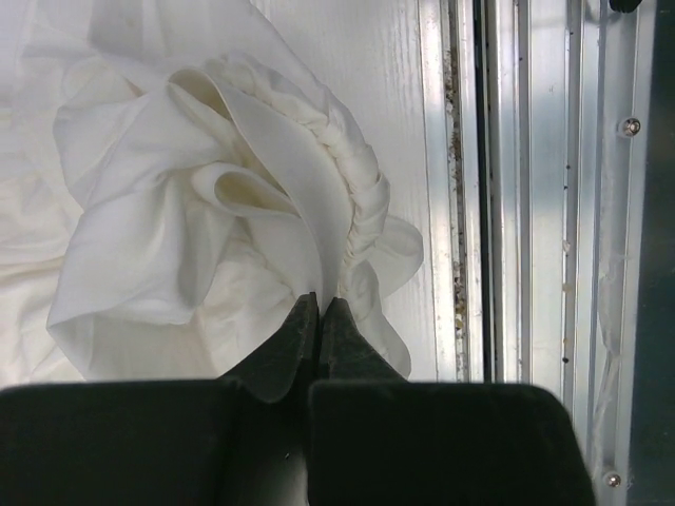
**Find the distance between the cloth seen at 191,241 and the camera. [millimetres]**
Its depth is about 174 mm.

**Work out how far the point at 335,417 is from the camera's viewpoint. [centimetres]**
3 cm, roughly.

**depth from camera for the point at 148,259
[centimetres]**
17 cm.

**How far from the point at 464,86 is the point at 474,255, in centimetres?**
I get 10 cm.

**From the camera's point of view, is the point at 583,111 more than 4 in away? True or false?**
true

